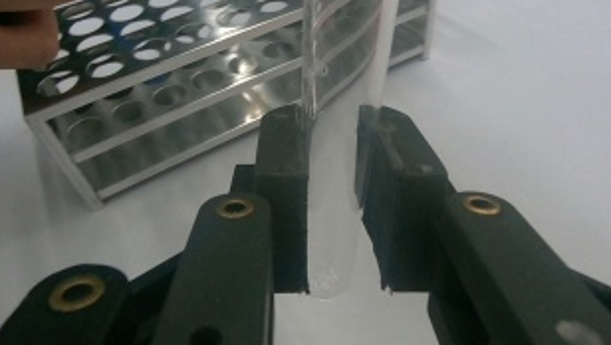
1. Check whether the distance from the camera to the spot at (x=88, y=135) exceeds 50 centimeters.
No
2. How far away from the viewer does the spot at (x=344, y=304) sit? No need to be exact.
19 centimeters
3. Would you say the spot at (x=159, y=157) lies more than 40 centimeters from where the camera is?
No
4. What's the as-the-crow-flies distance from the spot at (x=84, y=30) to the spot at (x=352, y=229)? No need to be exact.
21 centimeters
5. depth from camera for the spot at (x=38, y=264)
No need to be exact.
22 centimeters
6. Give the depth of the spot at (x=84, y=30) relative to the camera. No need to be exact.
23 centimeters
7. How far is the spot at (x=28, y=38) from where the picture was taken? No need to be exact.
15 centimeters
